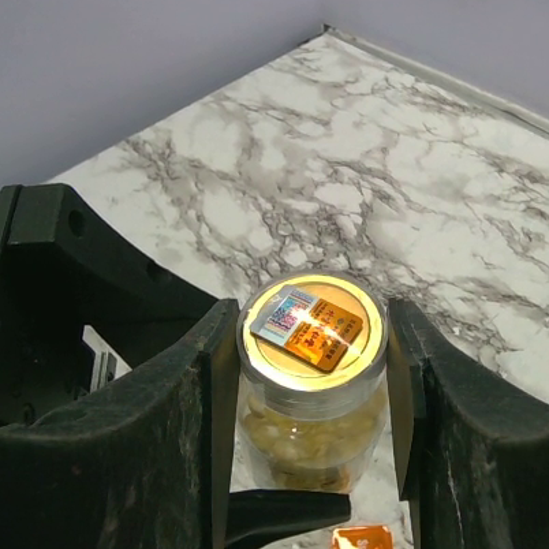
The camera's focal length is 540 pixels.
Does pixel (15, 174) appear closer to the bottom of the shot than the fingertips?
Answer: Nope
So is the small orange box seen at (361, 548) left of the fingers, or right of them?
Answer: right
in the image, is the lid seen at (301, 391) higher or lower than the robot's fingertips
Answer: Lower
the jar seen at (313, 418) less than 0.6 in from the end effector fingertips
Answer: Nope
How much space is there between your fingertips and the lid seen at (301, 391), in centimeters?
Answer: 2.8
